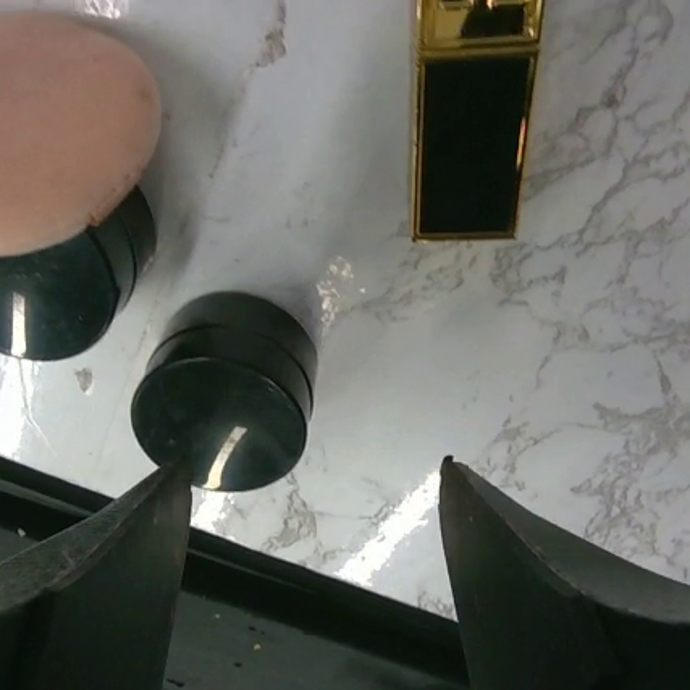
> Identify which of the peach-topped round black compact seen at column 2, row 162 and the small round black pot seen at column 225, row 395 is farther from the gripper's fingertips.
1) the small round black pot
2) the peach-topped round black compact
2)
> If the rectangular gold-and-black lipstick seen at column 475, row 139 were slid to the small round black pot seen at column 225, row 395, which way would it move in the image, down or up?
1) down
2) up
1)
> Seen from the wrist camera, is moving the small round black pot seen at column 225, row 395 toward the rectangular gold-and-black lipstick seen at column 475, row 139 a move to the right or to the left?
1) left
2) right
2)
